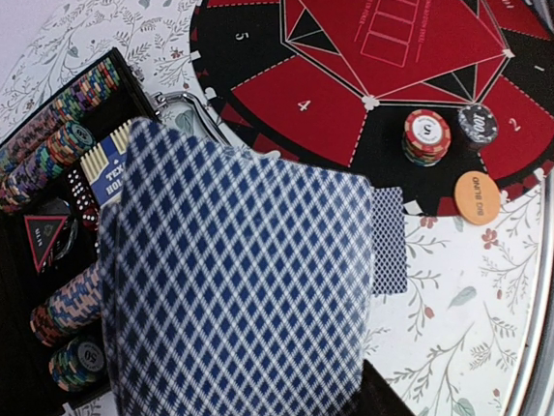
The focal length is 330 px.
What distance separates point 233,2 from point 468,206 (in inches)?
13.28

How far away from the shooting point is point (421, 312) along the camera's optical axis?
0.779ft

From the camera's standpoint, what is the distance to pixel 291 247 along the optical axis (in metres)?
0.066

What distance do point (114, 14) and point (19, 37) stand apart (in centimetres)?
17.3

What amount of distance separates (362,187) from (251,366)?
47mm

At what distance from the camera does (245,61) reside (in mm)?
311

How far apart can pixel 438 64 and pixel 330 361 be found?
0.329 meters

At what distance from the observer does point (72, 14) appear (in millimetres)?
378

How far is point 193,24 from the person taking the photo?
335 mm

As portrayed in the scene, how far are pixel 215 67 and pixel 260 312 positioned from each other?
305 mm

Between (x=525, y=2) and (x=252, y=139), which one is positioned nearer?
(x=252, y=139)

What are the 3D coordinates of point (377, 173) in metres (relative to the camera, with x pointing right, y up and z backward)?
(0.085, 0.029, -0.268)

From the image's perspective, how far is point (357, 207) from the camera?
0.249 ft

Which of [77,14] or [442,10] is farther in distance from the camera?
[77,14]

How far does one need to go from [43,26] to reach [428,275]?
62.2 cm

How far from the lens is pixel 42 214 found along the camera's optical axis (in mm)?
267

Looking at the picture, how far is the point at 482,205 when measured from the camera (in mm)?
249

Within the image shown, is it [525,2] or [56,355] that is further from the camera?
[525,2]

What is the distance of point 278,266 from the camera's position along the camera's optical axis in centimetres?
6.5

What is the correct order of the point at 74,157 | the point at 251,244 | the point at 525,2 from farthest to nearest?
the point at 525,2
the point at 74,157
the point at 251,244

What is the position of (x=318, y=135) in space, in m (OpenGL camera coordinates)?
(0.036, 0.063, -0.282)

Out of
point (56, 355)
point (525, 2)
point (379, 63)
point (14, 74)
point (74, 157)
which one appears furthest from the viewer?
point (14, 74)

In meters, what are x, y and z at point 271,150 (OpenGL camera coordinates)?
(-0.005, 0.050, -0.282)
